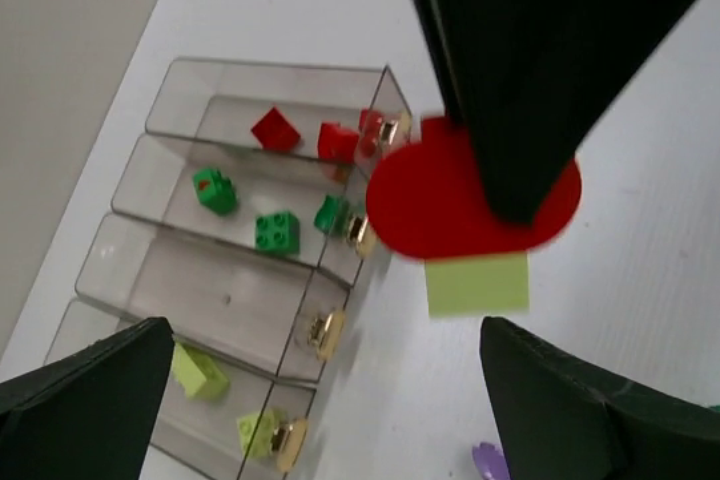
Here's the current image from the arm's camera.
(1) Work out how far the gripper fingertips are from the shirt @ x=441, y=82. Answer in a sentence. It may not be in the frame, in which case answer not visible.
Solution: not visible
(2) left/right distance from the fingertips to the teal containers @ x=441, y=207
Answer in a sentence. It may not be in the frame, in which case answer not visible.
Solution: not visible
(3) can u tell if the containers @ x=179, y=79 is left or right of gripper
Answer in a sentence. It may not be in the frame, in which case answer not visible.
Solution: To reach the containers @ x=179, y=79, the hand has to go left.
